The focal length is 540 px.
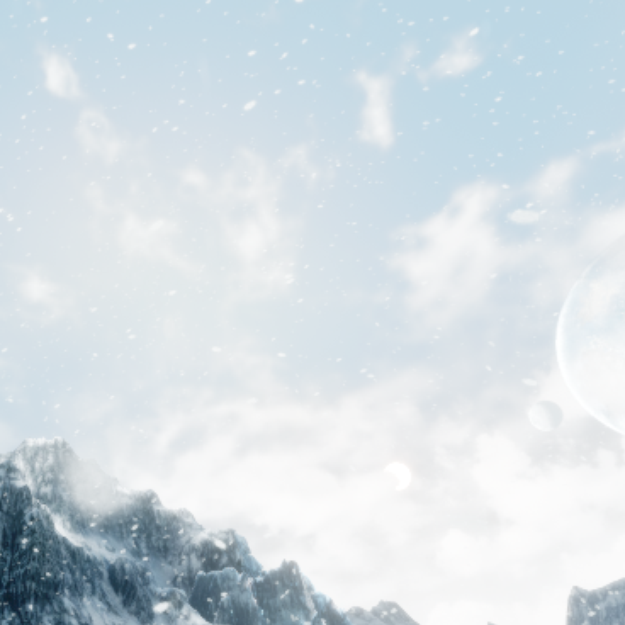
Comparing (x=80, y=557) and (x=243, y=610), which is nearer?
(x=80, y=557)

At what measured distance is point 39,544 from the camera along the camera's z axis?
2377 centimetres

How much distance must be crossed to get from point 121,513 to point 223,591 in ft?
40.8

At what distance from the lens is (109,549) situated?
113 feet

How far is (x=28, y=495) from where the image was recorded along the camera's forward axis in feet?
86.2

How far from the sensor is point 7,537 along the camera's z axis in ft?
76.8

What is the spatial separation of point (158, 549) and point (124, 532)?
294 centimetres

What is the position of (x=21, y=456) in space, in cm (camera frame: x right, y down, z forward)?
(-2331, 1184, 3947)

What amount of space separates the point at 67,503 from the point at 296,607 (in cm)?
1774

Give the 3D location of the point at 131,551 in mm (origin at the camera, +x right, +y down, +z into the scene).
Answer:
(-13331, 17903, 36366)

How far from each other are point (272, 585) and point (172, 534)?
10724mm

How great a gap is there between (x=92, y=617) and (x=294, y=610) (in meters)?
13.5

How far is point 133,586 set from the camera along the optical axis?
28.4 m

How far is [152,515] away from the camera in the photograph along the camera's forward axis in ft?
135

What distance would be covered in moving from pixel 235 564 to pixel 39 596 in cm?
1651

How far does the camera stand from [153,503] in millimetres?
42387

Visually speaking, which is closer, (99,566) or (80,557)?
(80,557)

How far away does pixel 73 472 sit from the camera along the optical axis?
40.0 m

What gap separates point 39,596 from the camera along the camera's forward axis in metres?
21.7

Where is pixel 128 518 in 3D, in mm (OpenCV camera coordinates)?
(-14739, 16851, 39744)
